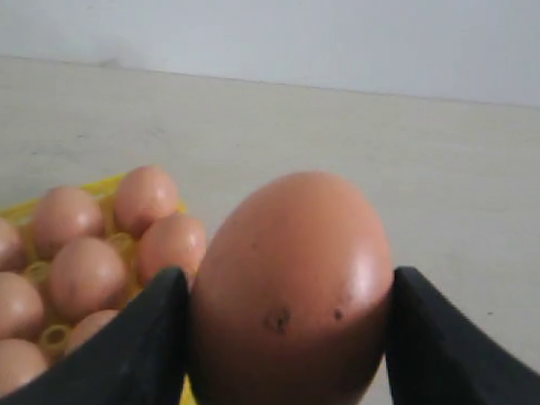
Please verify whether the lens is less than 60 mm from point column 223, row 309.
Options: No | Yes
No
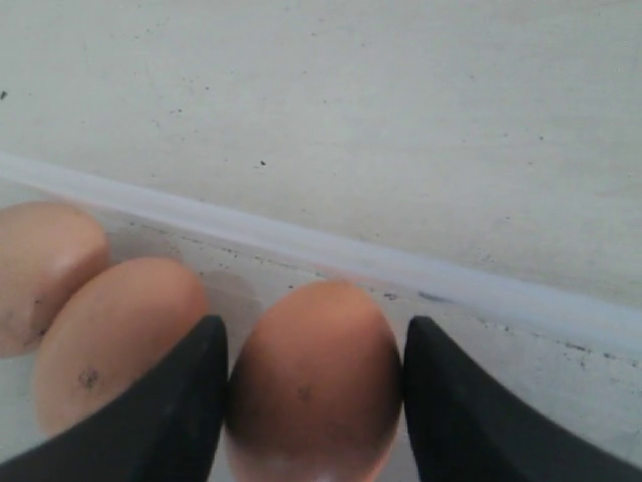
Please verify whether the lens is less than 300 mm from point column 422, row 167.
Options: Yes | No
Yes
